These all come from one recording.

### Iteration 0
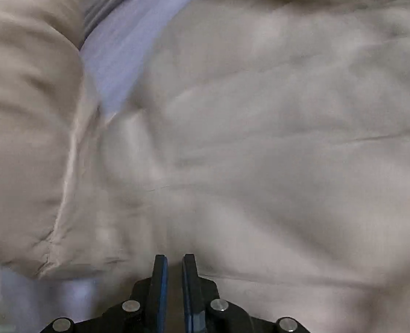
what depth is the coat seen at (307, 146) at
Somewhere near 12.5 centimeters.

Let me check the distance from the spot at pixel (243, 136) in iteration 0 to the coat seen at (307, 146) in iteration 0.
~4.2 centimeters


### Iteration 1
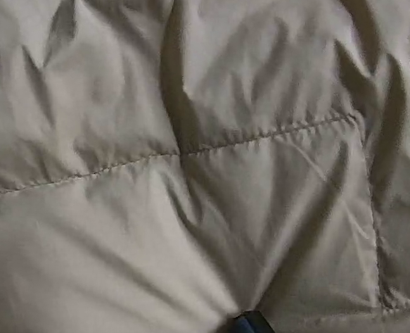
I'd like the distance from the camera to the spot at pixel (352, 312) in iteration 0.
7.6 centimeters.

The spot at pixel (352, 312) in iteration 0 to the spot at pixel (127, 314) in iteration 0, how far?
Around 10.4 centimeters.

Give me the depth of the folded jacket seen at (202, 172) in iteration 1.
10.6 centimeters.

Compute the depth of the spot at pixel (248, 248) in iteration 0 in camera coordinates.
I'd say 12.0 centimeters.

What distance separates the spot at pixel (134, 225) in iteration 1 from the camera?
The camera is 10.4 centimeters from the spot at pixel (134, 225) in iteration 1.

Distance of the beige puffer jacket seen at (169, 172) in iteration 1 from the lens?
I'd say 10.8 centimeters.

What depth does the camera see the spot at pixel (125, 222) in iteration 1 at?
About 10.4 centimeters from the camera.

